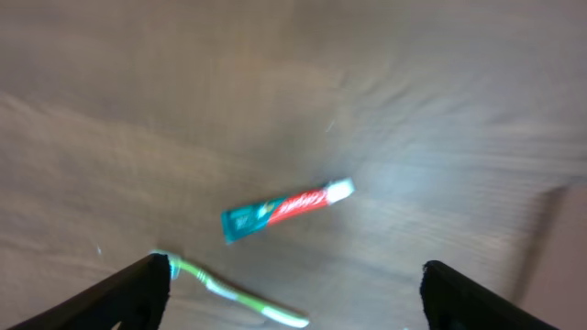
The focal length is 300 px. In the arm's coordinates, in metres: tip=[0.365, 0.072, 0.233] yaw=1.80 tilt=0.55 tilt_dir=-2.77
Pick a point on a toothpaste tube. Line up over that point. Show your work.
Toothpaste tube: pixel (245, 219)
Going straight down, the gripper lands at: (311, 213)
Offset right in the picture ~ -0.075 m
Offset up in the picture ~ -0.007 m
Picture right, in the arm's axes = (cos(yaw), sin(yaw)) = (cos(1.80), sin(1.80)) = (-0.227, 0.974)
Picture up, in the arm's axes = (-sin(yaw), cos(yaw)) = (-0.974, -0.227)
Move = offset right * picture right + offset up * picture up = -0.075 * (-0.227, 0.974) + (-0.007) * (-0.974, -0.227) = (0.024, -0.071) m
Goal = tip + move = (0.365, 0.072) + (0.024, -0.071) = (0.389, 0.001) m
Distance to move = sqrt(0.024**2 + (-0.071)**2) = 0.075 m
Lined up before the move (within 0.02 m)? 0.075 >= 0.02, so no
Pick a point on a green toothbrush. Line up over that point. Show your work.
Green toothbrush: pixel (286, 316)
Going straight down, the gripper lands at: (311, 213)
Offset right in the picture ~ -0.026 m
Offset up in the picture ~ -0.113 m
Picture right, in the arm's axes = (cos(yaw), sin(yaw)) = (cos(1.80), sin(1.80)) = (-0.227, 0.974)
Picture up, in the arm's axes = (-sin(yaw), cos(yaw)) = (-0.974, -0.227)
Move = offset right * picture right + offset up * picture up = -0.026 * (-0.227, 0.974) + (-0.113) * (-0.974, -0.227) = (0.116, 0.000) m
Goal = tip + move = (0.365, 0.072) + (0.116, 0.000) = (0.481, 0.072) m
Distance to move = sqrt(0.116**2 + 0.000**2) = 0.116 m
Lined up before the move (within 0.02 m)? 0.116 >= 0.02, so no
